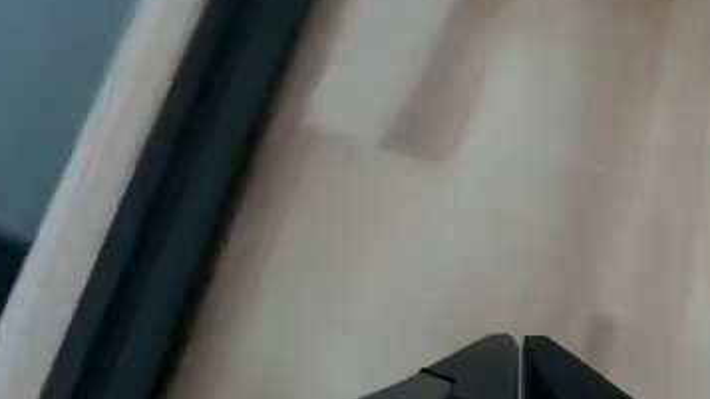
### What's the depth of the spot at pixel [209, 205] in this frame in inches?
6.3 inches.

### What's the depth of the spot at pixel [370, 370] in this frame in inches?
6.1 inches.

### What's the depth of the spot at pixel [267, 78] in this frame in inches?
6.7 inches.

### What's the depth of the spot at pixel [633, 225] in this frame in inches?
6.1 inches.

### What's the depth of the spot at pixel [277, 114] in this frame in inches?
6.7 inches.

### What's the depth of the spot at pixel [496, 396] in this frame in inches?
3.0 inches.

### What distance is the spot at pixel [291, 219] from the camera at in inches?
Around 6.5 inches.

